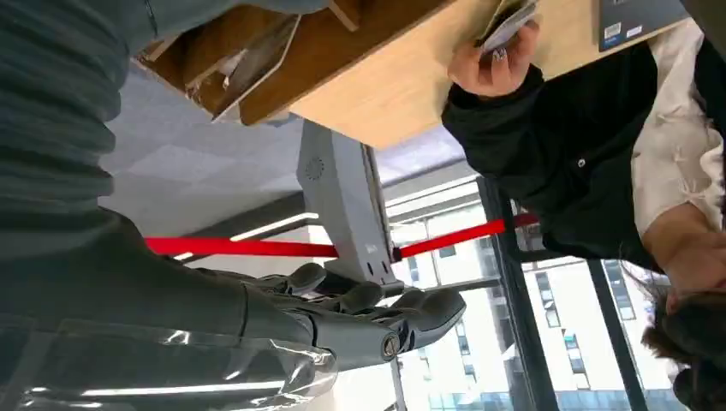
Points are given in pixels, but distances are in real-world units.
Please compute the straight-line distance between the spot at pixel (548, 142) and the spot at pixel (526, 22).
0.311 meters
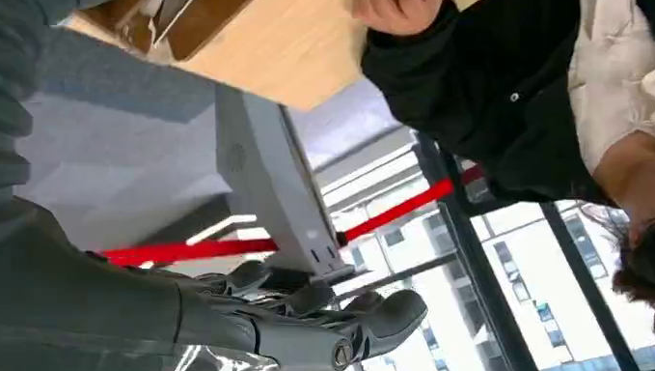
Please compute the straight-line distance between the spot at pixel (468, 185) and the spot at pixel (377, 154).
2.664 meters
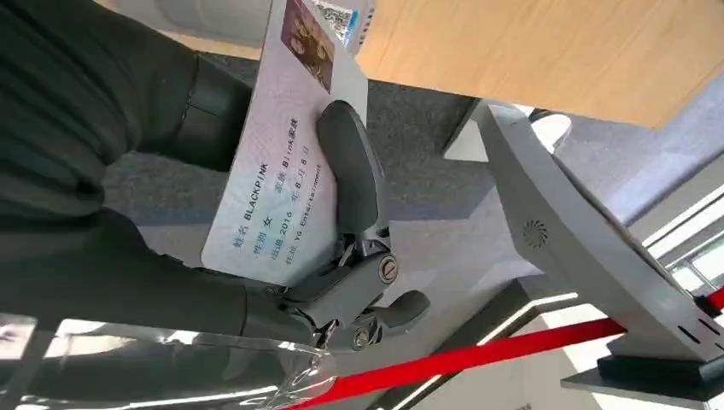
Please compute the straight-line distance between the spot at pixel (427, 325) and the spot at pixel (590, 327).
2.416 meters
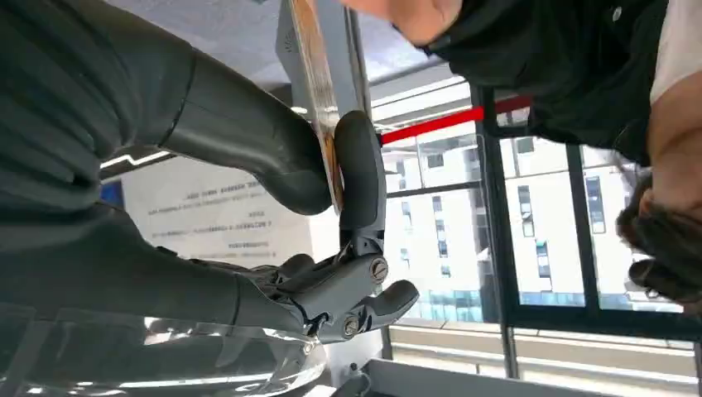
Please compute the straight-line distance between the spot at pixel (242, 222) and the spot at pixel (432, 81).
2.342 meters
